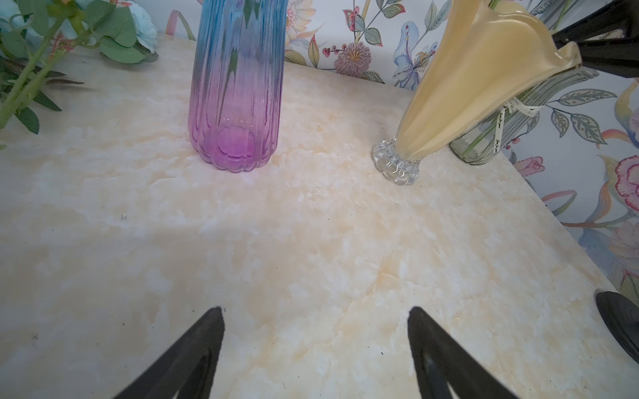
Query: Which side of the fingers is the yellow vase near <498, 54> on, and how far over (m)?
Result: right by 0.177
Query: What's the forward offset of the yellow vase near <498, 54> from the fingertips along the tool axis (m)? Number only.
Result: 0.190
